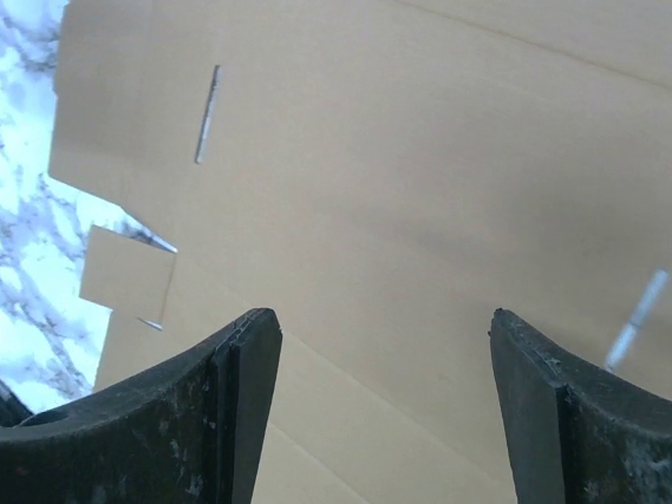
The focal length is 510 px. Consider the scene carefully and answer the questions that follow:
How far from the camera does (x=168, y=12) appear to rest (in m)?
0.332

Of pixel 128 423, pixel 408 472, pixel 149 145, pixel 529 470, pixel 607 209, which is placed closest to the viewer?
pixel 128 423

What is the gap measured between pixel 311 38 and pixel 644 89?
0.536ft

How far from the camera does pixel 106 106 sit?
38.1 centimetres

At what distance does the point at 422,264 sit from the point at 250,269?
11.4 centimetres

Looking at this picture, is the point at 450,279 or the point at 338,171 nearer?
the point at 450,279

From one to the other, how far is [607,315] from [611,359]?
0.059 ft

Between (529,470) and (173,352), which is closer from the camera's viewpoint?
(529,470)

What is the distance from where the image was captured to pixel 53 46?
1.359ft

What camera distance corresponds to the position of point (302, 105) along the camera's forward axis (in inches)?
10.86

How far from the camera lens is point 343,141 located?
26.2 cm

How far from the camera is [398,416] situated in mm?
259

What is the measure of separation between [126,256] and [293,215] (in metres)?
0.159

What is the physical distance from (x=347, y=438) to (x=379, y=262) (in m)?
0.101

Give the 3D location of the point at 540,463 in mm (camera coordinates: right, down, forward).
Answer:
(38, 40, 91)

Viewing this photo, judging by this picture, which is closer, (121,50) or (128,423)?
(128,423)

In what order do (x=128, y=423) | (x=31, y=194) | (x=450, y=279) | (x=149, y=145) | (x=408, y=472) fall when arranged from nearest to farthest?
(x=128, y=423) < (x=450, y=279) < (x=408, y=472) < (x=149, y=145) < (x=31, y=194)

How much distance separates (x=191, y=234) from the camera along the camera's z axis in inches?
13.39

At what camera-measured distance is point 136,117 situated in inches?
14.25

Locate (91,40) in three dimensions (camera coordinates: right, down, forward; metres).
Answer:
(-0.170, -0.149, 0.383)

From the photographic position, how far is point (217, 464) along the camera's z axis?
0.337ft

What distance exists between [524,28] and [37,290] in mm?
447

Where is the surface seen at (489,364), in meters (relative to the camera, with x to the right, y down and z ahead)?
(0.070, 0.051, 0.226)
